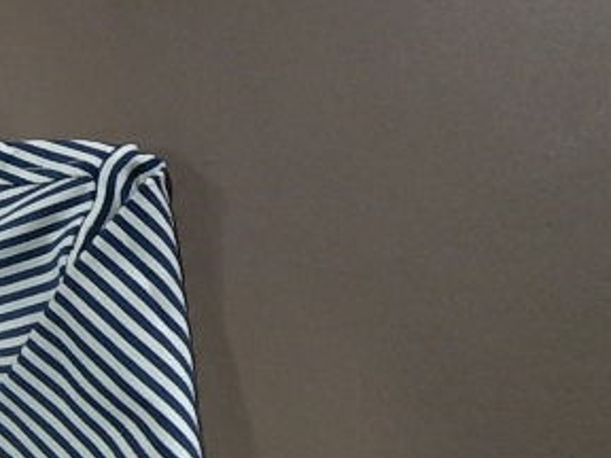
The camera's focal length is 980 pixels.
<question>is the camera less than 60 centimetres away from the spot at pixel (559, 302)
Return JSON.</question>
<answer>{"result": true}</answer>
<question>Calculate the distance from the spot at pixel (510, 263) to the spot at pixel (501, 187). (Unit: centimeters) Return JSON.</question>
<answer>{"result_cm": 2}</answer>
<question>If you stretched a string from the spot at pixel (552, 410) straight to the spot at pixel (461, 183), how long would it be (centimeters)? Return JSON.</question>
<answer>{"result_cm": 7}</answer>
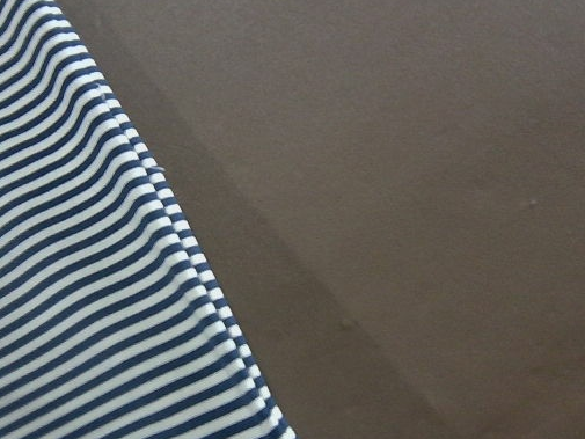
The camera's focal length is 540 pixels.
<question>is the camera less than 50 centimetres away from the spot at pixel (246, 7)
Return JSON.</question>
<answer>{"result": true}</answer>
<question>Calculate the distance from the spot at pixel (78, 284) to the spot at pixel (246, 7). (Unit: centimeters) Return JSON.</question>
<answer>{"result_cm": 12}</answer>
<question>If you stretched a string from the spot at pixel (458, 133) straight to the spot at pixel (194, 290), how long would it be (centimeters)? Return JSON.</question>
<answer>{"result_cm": 11}</answer>
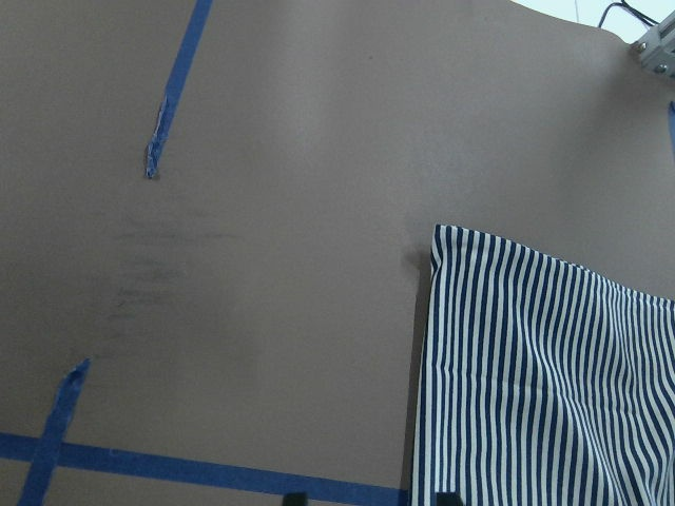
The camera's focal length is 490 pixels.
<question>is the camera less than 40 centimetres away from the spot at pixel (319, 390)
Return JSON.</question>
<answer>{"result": true}</answer>
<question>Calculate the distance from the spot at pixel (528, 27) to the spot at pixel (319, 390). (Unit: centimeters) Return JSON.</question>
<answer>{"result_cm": 36}</answer>
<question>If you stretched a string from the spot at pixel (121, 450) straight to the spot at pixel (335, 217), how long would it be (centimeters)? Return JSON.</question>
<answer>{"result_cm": 17}</answer>
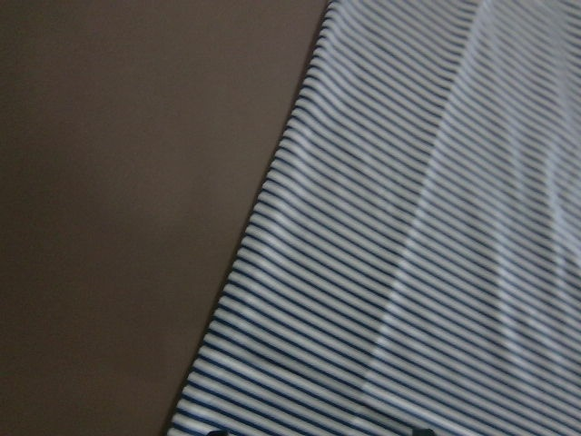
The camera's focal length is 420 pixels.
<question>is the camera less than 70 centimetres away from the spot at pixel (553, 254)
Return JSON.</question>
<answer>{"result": true}</answer>
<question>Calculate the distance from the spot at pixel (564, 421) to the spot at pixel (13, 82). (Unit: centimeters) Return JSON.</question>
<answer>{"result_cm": 43}</answer>
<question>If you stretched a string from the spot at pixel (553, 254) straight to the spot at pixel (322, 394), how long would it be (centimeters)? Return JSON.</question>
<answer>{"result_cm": 22}</answer>
